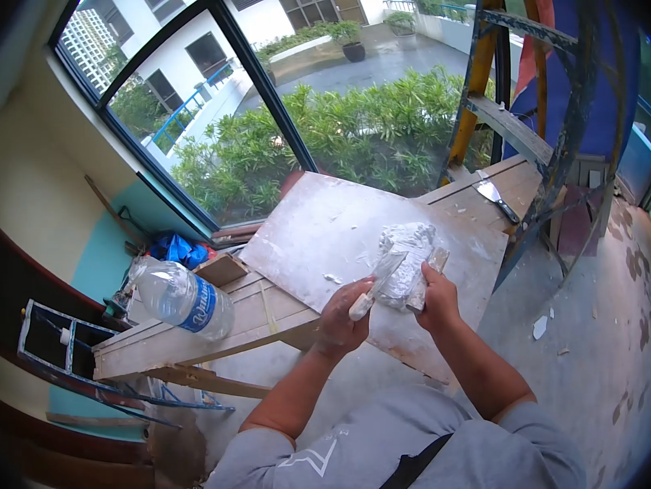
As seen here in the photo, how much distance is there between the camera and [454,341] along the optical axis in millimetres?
337

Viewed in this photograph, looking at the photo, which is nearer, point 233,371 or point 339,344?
point 339,344

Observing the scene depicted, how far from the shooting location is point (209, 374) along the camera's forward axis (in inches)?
31.82

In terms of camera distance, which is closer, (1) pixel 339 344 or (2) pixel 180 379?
(1) pixel 339 344

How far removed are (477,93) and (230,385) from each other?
142.0 centimetres

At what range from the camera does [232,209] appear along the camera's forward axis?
7.453 feet

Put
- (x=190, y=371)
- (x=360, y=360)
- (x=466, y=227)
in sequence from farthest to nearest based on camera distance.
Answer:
(x=360, y=360) → (x=190, y=371) → (x=466, y=227)

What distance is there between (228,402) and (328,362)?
1.555 m

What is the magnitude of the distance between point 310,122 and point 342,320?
1.798 metres

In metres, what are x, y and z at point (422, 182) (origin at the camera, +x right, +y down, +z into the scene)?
(0.712, -0.459, 1.695)

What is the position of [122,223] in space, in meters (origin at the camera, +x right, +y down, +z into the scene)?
(-1.879, -0.203, 1.741)

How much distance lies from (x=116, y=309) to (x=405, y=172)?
2580 mm

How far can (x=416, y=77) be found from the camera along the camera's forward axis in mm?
1688

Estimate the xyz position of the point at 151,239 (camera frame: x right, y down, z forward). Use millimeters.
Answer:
(-1567, -52, 1850)

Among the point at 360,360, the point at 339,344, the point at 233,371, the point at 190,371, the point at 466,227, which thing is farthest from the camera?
the point at 233,371

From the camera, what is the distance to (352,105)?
1.788 meters

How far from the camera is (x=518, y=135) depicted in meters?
0.451

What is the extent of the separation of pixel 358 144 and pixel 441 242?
1.408 m

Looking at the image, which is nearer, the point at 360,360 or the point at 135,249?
the point at 360,360

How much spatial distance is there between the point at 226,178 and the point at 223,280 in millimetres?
1684

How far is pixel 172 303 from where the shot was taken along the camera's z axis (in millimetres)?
620

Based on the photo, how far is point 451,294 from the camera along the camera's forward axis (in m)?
0.367

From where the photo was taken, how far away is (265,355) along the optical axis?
58.71 inches
